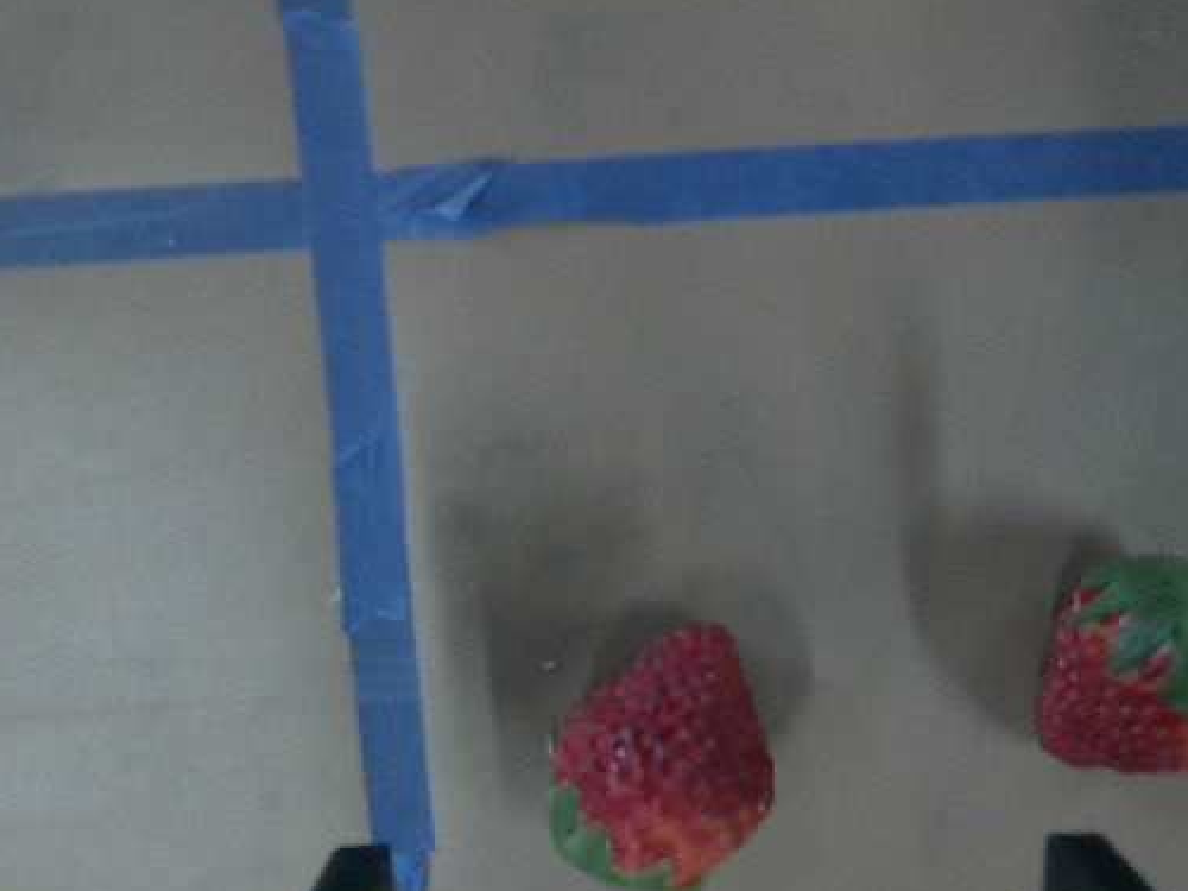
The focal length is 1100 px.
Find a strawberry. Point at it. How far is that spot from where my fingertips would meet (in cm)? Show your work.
Where the fingertips would meet: pixel (712, 869), depth ≈ 16.0 cm
Strawberry: pixel (659, 763), depth ≈ 15.2 cm
Forward = object depth − fingertip depth = 15.2 − 16.0 = -0.8 cm
Right of the fingertips ≈ -0.8 cm
Down from the fingertips ≈ -1.8 cm
Total distance = √(forward² + right² + down²) = √((-0.8)² + (-0.8)² + (-1.8)²) = 2.1 cm
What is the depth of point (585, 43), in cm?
15.7
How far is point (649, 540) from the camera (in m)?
0.17
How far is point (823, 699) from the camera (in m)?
0.18
